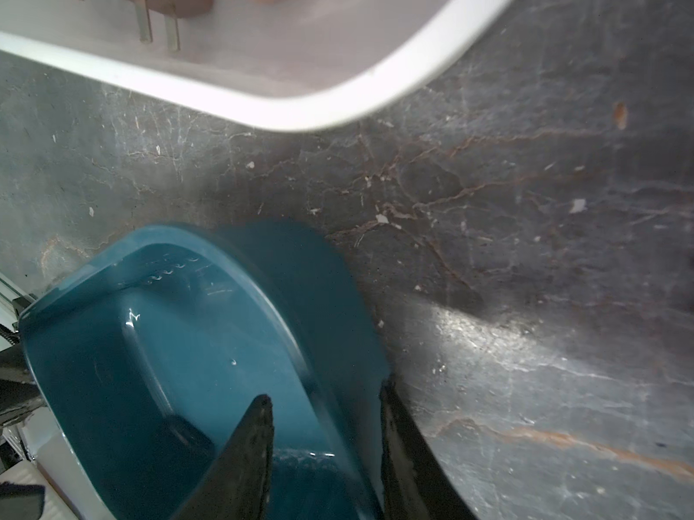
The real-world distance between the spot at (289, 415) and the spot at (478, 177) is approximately 6.5 inches.
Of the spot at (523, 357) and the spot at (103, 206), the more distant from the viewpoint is the spot at (103, 206).
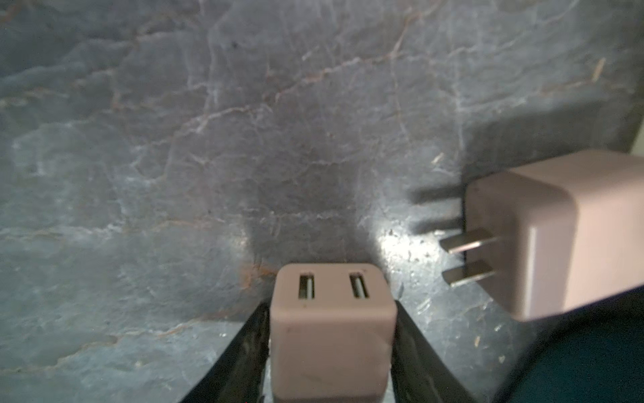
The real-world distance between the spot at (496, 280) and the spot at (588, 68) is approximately 2.7 inches.
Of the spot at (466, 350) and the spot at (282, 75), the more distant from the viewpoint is the spot at (466, 350).
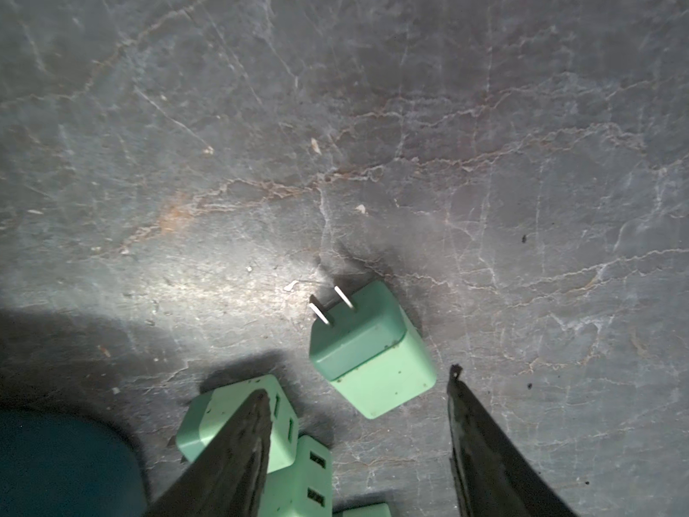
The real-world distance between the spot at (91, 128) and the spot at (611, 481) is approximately 14.3 inches.
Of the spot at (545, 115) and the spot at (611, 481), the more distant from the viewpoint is the spot at (611, 481).
